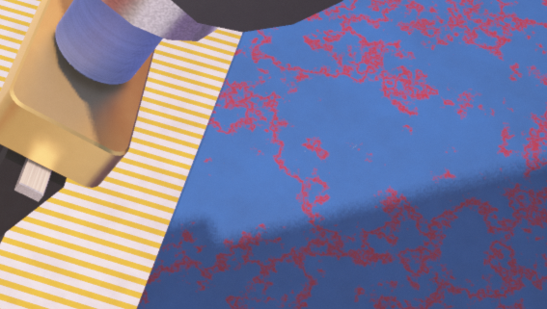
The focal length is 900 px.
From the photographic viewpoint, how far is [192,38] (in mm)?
364

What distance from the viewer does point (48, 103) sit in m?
0.368

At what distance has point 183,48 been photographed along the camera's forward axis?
1635mm

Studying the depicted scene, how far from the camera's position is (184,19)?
1.145ft

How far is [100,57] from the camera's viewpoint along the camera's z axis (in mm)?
379

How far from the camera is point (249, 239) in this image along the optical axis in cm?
66.1

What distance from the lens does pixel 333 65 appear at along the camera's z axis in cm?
77.2

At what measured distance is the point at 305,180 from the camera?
2.292 ft

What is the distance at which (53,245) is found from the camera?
1365mm
